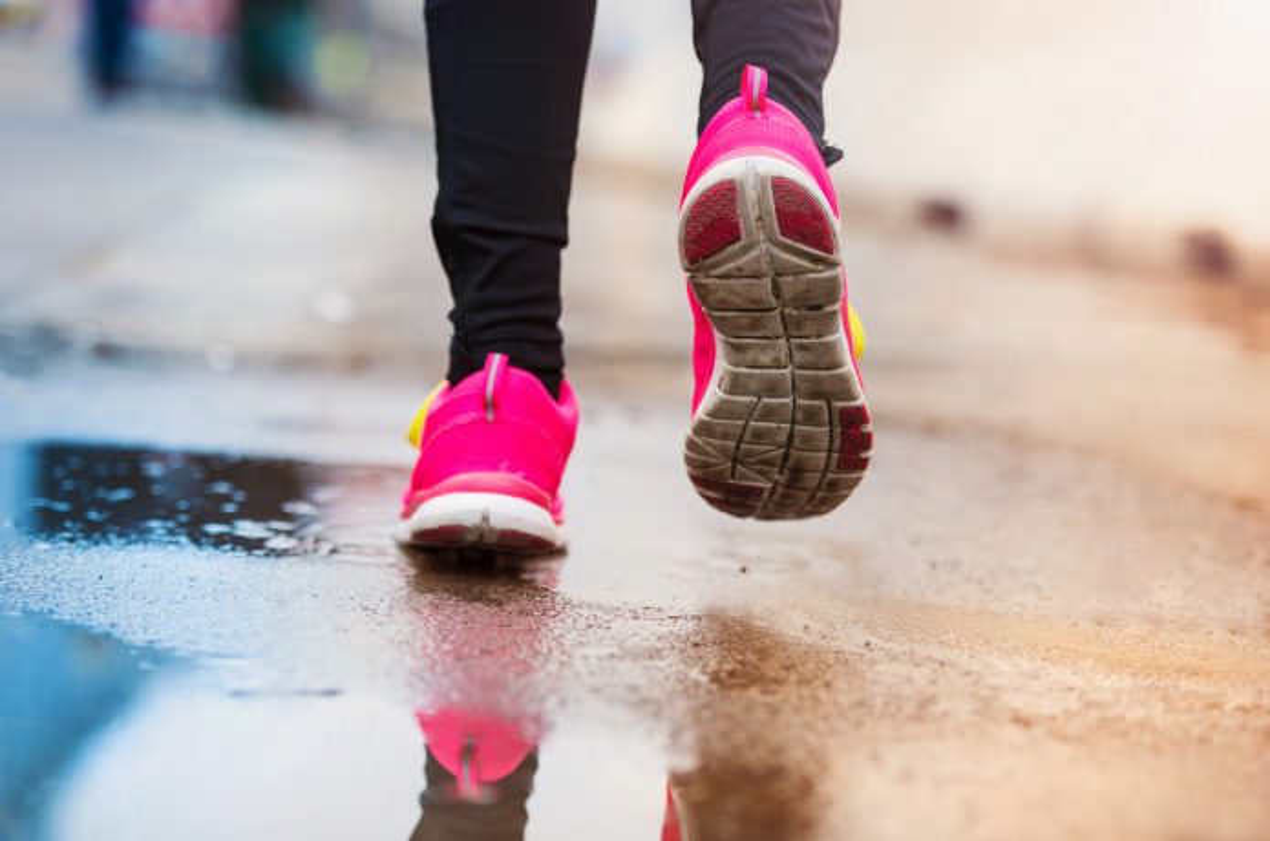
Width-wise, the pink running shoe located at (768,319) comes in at 0.08 m.
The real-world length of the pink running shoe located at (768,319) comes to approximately 0.24 m.
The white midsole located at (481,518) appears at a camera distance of 1.42 m.
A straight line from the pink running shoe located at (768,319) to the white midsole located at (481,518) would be 0.20 m long.
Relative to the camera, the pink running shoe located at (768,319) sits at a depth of 1.36 m.
